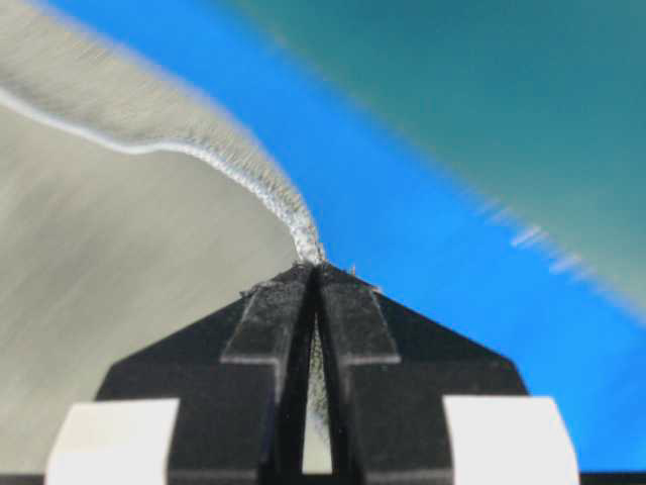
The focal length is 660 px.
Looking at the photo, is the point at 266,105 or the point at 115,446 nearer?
the point at 115,446

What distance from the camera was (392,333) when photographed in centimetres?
9.9

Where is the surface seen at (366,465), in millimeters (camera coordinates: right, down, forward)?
(6, 25, 77)

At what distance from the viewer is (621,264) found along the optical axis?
0.413 meters

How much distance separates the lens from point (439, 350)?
9.1 cm

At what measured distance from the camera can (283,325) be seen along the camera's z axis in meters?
0.106

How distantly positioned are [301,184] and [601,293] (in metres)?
0.213

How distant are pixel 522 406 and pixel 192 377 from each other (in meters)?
0.040

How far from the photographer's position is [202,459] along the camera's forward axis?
76 mm

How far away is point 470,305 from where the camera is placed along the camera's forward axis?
0.426 m

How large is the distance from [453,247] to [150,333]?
20.4cm

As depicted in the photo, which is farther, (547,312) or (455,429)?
(547,312)

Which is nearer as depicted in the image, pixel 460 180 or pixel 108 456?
pixel 108 456

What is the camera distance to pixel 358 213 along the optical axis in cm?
43.9

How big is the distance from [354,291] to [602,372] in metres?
0.353

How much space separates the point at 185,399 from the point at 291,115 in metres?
0.397

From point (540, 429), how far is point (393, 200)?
0.375 m

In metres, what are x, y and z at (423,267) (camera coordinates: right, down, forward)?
(0.069, 0.010, 0.430)

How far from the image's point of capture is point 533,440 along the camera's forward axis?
0.075m

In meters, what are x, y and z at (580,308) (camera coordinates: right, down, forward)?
(0.174, 0.038, 0.435)

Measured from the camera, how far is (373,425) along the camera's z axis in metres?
0.078
